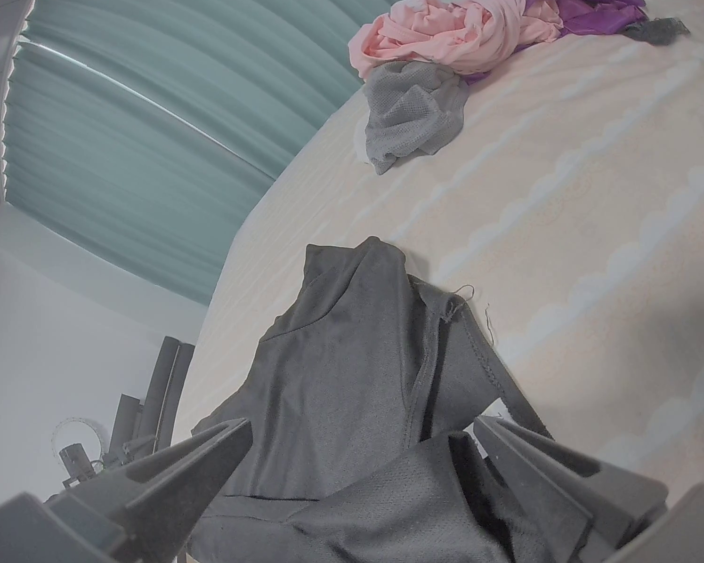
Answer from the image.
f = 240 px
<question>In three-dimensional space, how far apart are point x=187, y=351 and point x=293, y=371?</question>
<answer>about 2420 millimeters</answer>
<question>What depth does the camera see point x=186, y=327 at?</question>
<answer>about 2184 millimeters</answer>
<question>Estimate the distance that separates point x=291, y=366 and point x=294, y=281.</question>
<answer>about 161 millimeters</answer>
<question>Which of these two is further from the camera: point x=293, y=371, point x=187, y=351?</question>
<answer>point x=187, y=351</answer>
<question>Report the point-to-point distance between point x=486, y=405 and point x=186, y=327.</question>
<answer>about 2754 millimeters</answer>
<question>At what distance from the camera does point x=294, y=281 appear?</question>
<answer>about 375 millimeters</answer>
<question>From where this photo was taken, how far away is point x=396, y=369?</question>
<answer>about 158 millimeters</answer>
